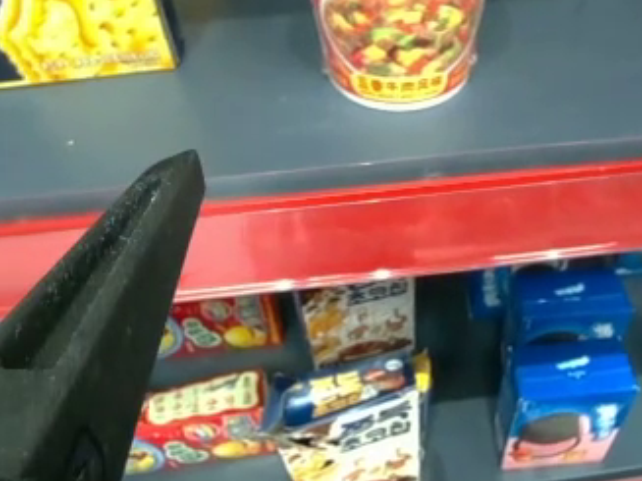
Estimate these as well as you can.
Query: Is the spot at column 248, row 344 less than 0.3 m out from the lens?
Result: no
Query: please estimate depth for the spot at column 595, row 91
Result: around 0.282 m
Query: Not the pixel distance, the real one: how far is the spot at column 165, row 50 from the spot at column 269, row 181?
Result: around 0.096 m
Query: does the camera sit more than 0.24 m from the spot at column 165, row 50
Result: yes
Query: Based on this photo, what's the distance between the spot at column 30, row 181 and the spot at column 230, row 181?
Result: around 0.080 m
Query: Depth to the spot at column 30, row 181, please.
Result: around 0.275 m
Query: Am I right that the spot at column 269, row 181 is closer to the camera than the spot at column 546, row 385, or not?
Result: yes
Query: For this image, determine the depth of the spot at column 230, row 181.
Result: around 0.263 m
